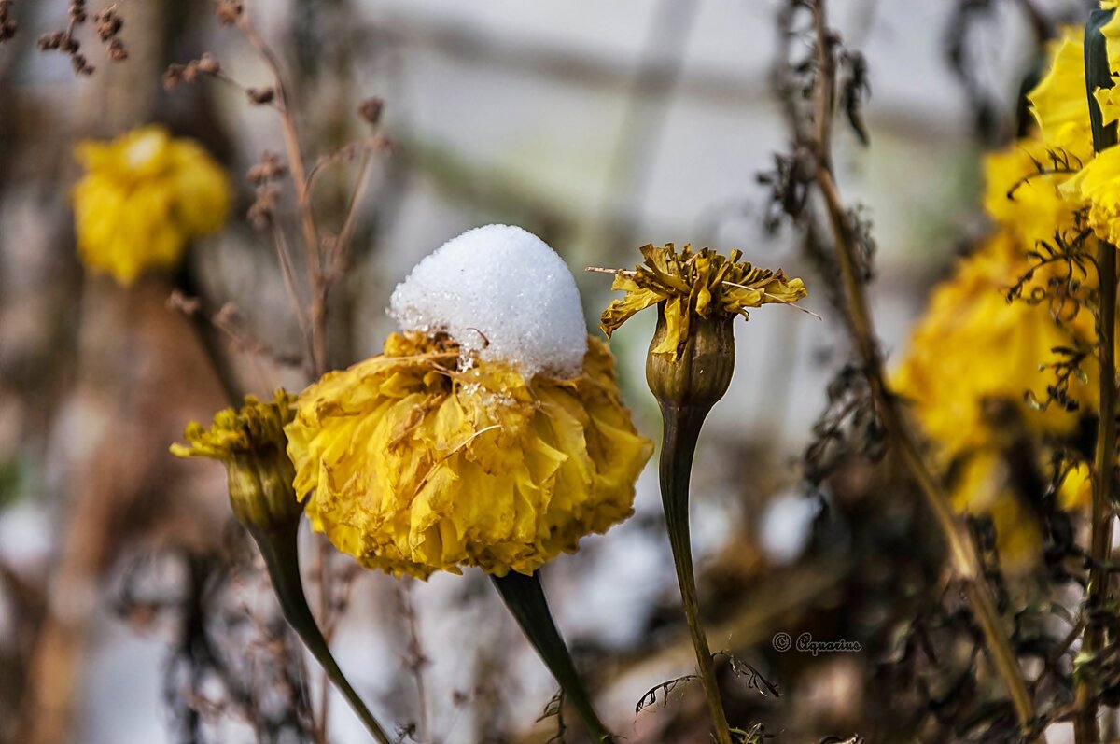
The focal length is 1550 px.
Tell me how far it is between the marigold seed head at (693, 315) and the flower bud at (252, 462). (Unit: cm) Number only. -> 6.9
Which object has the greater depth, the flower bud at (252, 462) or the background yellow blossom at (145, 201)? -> background yellow blossom
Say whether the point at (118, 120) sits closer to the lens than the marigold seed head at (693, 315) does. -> no
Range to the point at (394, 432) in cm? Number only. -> 21.1
